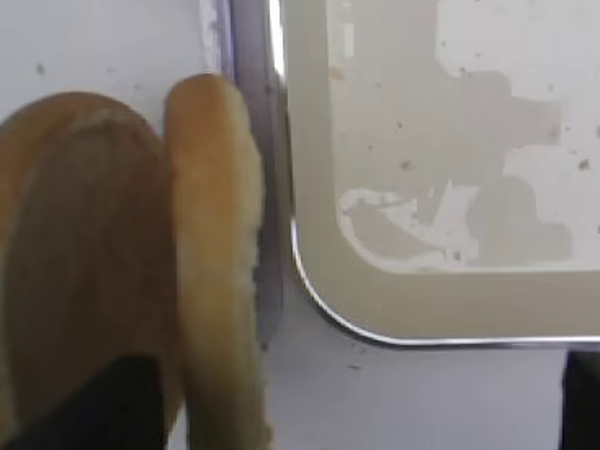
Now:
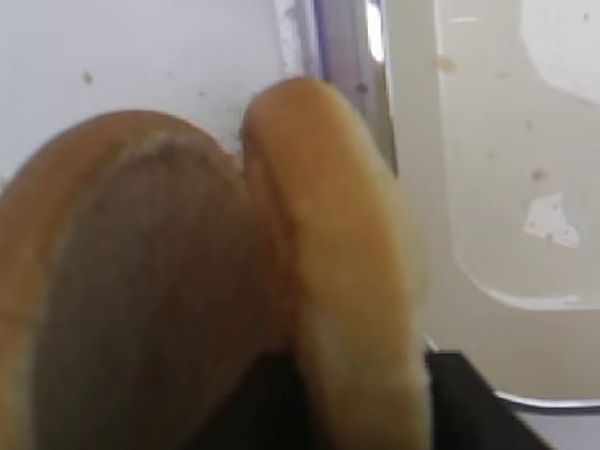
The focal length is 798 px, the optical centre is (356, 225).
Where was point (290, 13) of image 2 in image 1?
[213, 27]
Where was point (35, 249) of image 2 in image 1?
[8, 183]
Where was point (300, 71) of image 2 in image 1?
[217, 72]
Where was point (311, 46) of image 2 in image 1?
[228, 53]
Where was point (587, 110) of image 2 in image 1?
[443, 115]
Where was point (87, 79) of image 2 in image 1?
[40, 69]
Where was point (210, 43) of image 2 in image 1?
[145, 46]
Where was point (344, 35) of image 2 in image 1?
[255, 45]
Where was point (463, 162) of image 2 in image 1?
[347, 152]
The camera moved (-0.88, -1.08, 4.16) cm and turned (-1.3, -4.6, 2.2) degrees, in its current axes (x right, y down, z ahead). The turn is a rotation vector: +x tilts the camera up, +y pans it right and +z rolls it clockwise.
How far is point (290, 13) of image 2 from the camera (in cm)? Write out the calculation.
Same point in image 1: (213, 27)
Lens distortion: small
With the camera's turn undone = (213, 27) rotated by (1.3, 4.6, -2.2) degrees = (270, 14)
Shift in x = 270 - 290 = -20 px
Pixels from centre = 270 - 356 = -86 px
Depth = (focal length · move right - pixels from centre · move ahead) / shift = (798 · (-0.88) - (-86) · 4.16) / (-20) = (-702.24 - (-357.76)) / (-20) = -344.48 / (-20) = 17.2 cm
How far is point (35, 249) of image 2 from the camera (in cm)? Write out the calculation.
Same point in image 1: (8, 183)
Lens distortion: small
With the camera's turn undone = (8, 183) rotated by (1.3, 4.6, -2.2) degrees = (80, 178)
Shift in y = 178 - 249 = -71 px
Pixels from centre = 178 - 225 = -47 px
Depth = (focal length · move down - pixels from centre · move ahead) / shift = (798 · (-1.08) - (-47) · 4.16) / (-71) = (-861.84 - (-195.52)) / (-71) = -666.32 / (-71) = 9.4 cm
